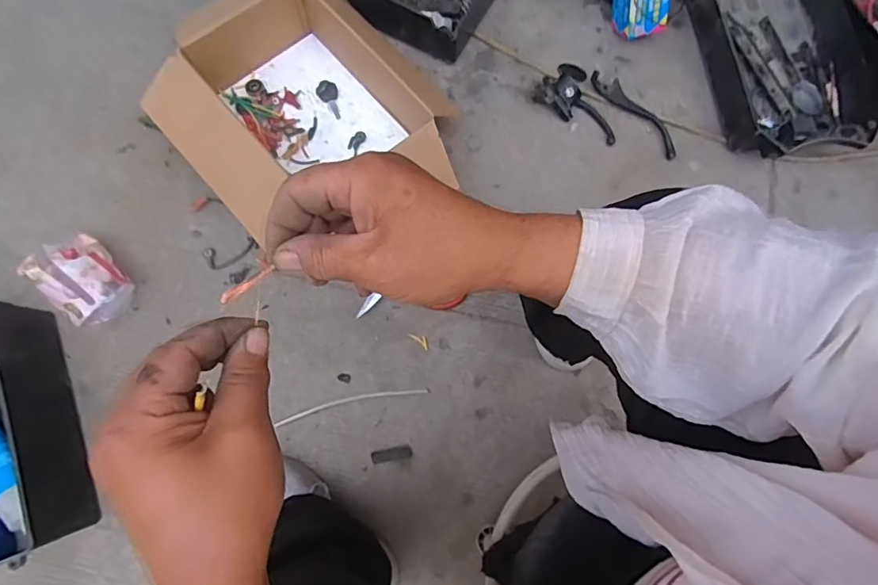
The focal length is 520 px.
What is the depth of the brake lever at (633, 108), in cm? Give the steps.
Edges: (592, 72), (676, 152)
Physical span ≈ 19.2 cm
Apparent span = sqrt((676 - 592)^2 + (152 - 72)^2) = 116 px
Depth = focal length * physical span / apparent span = 520 * 19.2 / 116 = 86.1 cm
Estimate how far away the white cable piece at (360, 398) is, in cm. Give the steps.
Edges: (273, 423), (426, 388)
Physical span ≈ 22.8 cm
Apparent span = sqrt((426 - 273)^2 + (423 - 388)^2) = 157 px
Depth = focal length * physical span / apparent span = 520 * 22.8 / 157 = 75.5 cm
